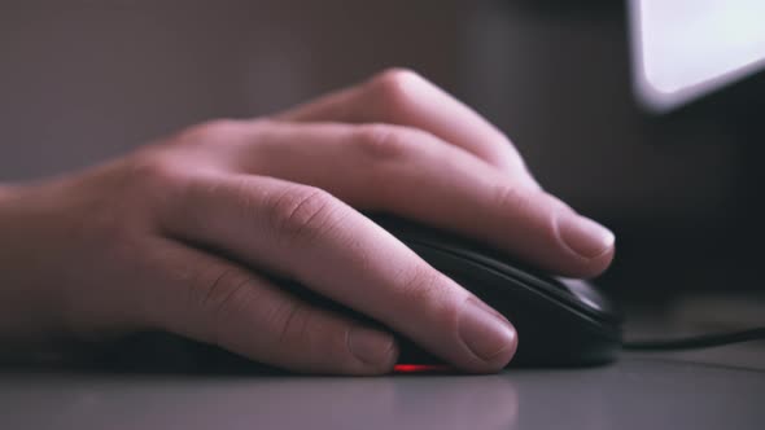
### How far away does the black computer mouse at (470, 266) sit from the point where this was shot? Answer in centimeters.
About 23.1 cm.

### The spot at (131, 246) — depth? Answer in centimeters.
About 24.7 cm.

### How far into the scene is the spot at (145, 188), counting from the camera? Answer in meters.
The depth is 0.257 m.

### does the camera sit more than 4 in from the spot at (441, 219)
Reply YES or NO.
YES

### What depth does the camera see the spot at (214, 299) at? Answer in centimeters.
I'd estimate 23.1 cm.

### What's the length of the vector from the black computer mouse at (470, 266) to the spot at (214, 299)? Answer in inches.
That's roughly 2.2 in.

